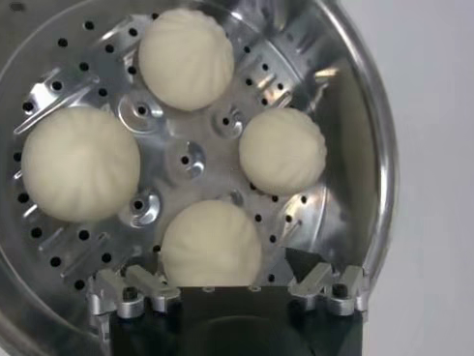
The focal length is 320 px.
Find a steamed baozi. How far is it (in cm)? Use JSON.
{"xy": [186, 59], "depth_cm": 22.1}
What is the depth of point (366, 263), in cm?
23.3
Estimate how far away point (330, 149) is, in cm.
28.4
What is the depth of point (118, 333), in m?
0.134
